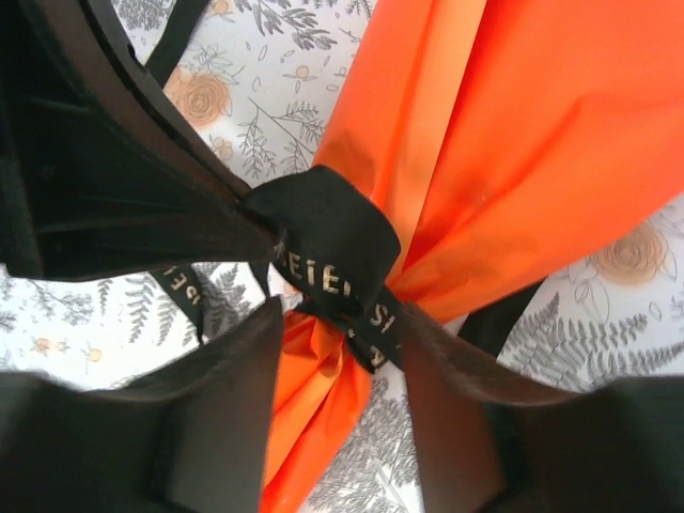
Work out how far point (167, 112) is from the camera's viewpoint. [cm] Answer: ~13.4 cm
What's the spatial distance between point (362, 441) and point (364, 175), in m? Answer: ~0.148 m
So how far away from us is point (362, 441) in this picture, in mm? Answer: ~238 mm
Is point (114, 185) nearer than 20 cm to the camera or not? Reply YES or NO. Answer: YES
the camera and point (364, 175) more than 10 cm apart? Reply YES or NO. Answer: YES
